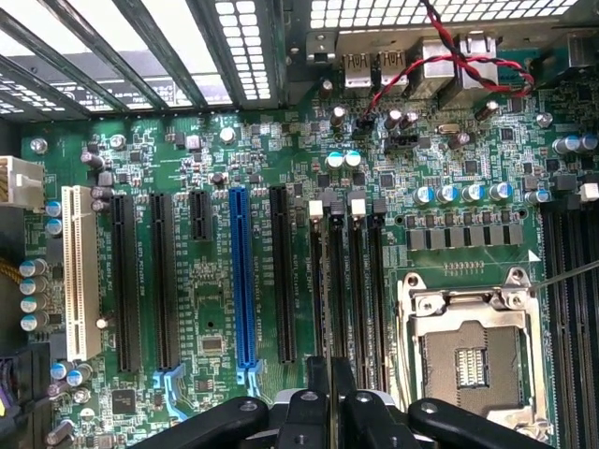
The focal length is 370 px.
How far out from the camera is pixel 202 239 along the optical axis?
18.7cm

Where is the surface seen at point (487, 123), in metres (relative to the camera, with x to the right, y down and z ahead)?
(0.101, -0.056, 0.196)

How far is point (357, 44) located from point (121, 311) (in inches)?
6.90

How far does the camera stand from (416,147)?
0.195m

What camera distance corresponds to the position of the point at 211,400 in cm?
19.0

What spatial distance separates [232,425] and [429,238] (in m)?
0.139

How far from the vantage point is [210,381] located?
0.625 ft

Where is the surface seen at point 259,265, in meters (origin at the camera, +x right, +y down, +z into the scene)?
(-0.020, 0.019, 0.193)

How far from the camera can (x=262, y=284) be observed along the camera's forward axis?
192 millimetres

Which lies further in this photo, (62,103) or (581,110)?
(581,110)

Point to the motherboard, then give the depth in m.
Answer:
(216,309), 0.192 m

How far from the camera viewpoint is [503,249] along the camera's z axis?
19.4 cm

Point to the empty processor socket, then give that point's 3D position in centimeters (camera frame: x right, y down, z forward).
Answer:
(468,359), at (8.8, 6.8, 19.0)

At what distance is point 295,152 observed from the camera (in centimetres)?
19.5

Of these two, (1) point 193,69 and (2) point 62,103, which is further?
(2) point 62,103

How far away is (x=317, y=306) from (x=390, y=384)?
0.182ft

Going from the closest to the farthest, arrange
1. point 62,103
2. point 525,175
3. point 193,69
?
1. point 193,69
2. point 62,103
3. point 525,175

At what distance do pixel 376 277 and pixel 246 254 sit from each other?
0.221ft

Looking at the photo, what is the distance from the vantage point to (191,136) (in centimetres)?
19.4
